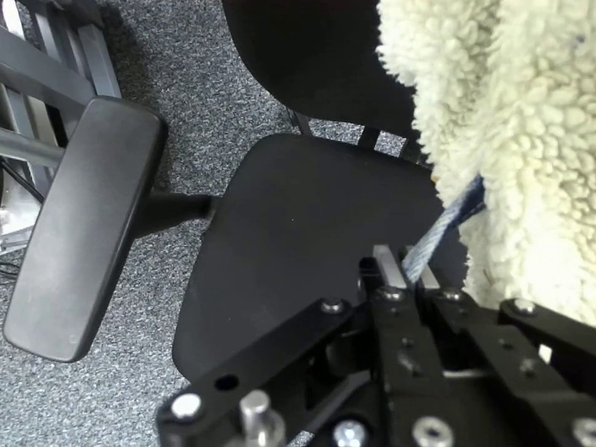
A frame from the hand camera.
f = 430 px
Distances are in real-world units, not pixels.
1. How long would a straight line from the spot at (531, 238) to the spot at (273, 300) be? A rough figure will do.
51 cm
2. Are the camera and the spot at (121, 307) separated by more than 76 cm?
yes
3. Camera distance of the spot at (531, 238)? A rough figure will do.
14 cm
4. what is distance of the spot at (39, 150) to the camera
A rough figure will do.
67 cm
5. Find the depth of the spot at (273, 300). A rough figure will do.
63 cm
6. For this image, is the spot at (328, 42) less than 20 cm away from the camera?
no
